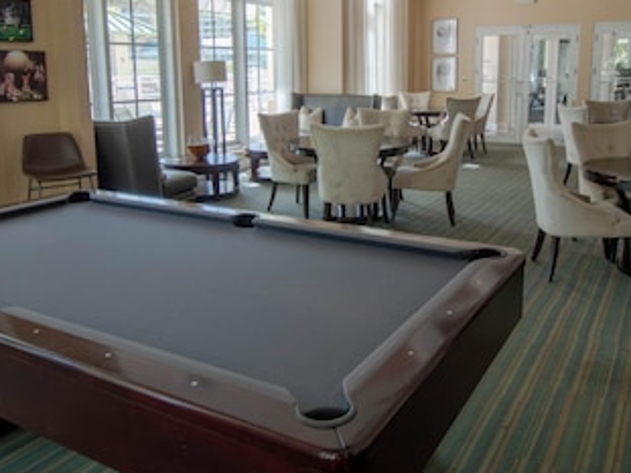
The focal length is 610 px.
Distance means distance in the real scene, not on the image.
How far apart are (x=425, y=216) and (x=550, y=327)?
2.58 meters

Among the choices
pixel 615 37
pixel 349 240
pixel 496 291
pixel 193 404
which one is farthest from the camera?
pixel 615 37

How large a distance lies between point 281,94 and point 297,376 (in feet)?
27.3

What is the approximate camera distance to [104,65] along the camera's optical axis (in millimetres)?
6549

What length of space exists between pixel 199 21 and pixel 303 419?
7392 mm

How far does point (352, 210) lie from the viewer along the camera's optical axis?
20.3 ft

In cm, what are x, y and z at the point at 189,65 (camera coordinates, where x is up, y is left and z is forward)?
(216, 158, 752)

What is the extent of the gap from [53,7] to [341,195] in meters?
2.81

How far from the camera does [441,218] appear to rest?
231 inches

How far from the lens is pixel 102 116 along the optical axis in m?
6.69

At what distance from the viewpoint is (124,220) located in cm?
282

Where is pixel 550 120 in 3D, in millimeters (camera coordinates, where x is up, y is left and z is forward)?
(2141, -4324, 10885)

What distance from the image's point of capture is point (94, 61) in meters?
6.49

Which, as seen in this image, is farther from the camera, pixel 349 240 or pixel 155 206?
pixel 155 206

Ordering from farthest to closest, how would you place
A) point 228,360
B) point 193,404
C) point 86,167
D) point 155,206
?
point 86,167 → point 155,206 → point 228,360 → point 193,404

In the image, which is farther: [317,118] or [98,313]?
[317,118]

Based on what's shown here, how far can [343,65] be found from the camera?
9407 mm

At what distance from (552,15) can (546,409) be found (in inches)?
373

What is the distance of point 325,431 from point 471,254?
46.2 inches

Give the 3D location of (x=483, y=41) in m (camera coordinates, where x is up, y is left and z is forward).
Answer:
(3.70, -3.19, 11.09)

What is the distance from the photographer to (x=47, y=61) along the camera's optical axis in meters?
4.89

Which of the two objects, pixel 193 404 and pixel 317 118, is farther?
pixel 317 118

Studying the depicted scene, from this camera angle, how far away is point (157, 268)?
215cm
